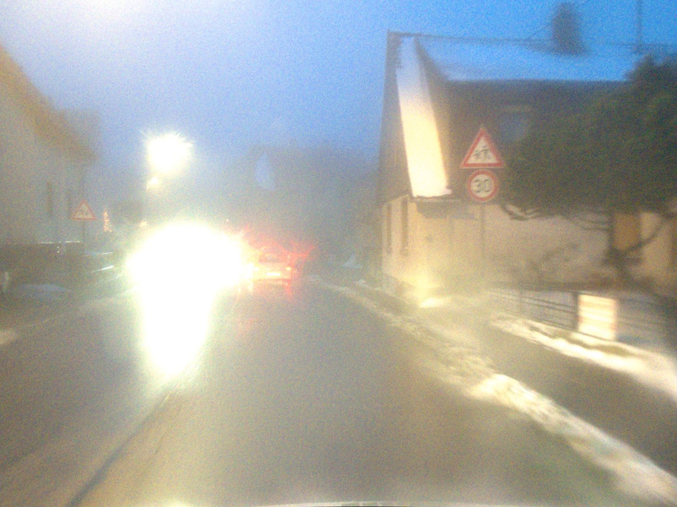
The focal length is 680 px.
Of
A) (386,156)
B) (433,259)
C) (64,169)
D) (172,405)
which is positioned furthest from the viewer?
(64,169)

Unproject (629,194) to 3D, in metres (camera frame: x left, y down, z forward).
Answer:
(-4.17, -0.80, 9.67)

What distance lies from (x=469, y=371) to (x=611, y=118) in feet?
14.6

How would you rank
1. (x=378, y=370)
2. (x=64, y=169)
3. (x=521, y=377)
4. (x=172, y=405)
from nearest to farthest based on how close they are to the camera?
(x=172, y=405) → (x=521, y=377) → (x=378, y=370) → (x=64, y=169)

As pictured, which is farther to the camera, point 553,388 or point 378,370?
point 378,370

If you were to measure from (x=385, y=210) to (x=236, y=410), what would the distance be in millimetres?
16879

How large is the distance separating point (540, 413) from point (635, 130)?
5.02m

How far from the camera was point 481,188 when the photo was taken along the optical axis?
43.0ft

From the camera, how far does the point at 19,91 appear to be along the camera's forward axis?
22.7 meters

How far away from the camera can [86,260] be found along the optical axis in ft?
75.9

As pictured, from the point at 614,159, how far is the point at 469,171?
12.2 feet

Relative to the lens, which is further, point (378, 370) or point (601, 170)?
point (601, 170)

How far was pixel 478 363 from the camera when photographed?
8.49 metres

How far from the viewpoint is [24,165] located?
22.8m

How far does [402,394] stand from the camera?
722 cm

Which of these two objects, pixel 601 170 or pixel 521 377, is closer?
pixel 521 377

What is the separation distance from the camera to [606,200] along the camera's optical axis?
10782 millimetres

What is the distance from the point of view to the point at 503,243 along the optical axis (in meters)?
16.5

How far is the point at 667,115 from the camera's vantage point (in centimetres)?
896

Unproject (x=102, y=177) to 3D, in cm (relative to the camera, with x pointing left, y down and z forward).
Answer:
(793, -244, 2321)

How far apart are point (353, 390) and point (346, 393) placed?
0.13 m

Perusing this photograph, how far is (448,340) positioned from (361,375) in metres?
2.80

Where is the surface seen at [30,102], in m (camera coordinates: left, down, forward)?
(10.13, -4.75, 22.79)
